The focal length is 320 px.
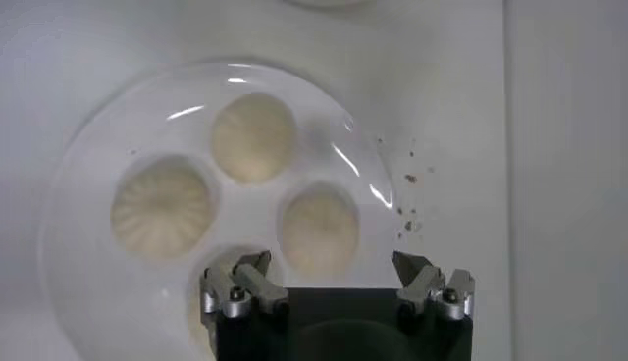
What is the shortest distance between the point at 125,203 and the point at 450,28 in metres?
0.42

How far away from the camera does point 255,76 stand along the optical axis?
30.9cm

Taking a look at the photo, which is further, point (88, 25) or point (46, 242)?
point (88, 25)

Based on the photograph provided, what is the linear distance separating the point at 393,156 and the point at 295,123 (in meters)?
0.12

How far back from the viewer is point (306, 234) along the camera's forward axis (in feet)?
1.06

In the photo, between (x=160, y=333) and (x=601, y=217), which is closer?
(x=160, y=333)

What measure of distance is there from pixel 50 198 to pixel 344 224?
0.846ft

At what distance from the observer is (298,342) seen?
0.412 feet

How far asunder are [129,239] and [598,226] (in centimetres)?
44.9

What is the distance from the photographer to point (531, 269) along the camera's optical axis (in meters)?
0.38

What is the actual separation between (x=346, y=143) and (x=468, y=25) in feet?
0.80

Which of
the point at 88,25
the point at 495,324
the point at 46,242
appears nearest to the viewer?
the point at 46,242

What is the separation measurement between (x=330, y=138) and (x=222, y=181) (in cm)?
11.6

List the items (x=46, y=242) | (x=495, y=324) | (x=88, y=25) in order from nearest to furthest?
1. (x=46, y=242)
2. (x=88, y=25)
3. (x=495, y=324)

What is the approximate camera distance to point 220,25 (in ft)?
1.07

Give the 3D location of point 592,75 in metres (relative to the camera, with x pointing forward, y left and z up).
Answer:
(0.336, -0.289, 0.112)

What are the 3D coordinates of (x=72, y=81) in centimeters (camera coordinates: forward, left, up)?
(28.7, 22.1, 9.0)

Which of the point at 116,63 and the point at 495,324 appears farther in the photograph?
the point at 495,324

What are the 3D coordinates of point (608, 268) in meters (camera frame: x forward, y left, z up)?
(0.309, -0.283, -0.084)

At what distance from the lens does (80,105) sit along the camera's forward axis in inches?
11.27

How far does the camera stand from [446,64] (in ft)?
1.30

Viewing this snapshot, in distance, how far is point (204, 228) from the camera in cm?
29.8

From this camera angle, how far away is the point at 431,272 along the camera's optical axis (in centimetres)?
17.9
